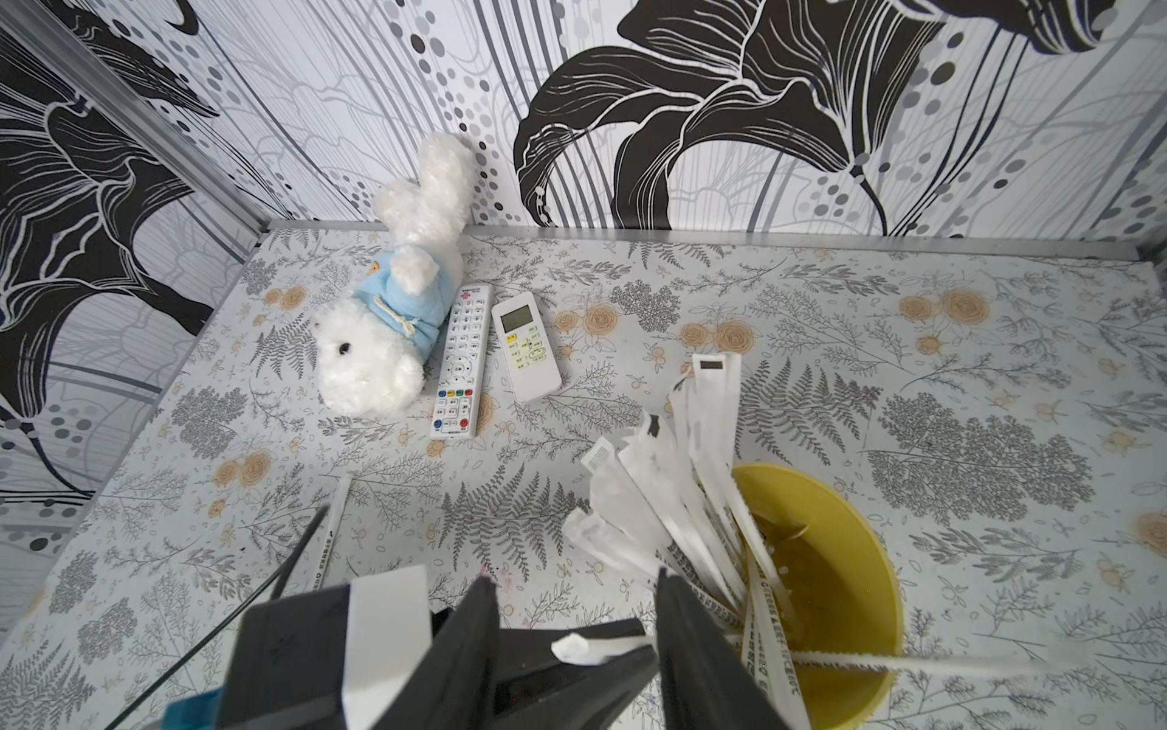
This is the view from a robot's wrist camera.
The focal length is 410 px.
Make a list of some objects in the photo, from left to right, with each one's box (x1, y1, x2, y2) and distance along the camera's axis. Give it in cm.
- white plush toy: [314, 134, 475, 417], 41.2 cm
- white tv remote: [430, 283, 492, 439], 45.6 cm
- white air conditioner remote: [492, 292, 562, 402], 46.8 cm
- white plastic utensil: [791, 650, 1090, 678], 28.9 cm

